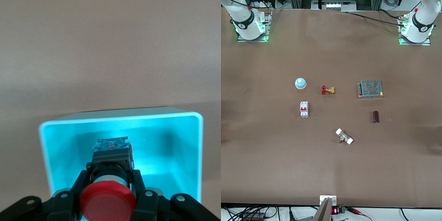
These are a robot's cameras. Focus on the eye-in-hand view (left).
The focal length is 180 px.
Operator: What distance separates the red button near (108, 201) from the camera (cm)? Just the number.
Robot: 11
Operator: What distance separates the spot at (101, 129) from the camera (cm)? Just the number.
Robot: 23
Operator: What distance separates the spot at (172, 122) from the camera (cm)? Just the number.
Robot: 22
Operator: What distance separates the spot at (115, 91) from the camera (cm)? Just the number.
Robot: 22
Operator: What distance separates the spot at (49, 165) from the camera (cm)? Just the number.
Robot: 17
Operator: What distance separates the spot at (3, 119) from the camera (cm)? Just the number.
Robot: 24
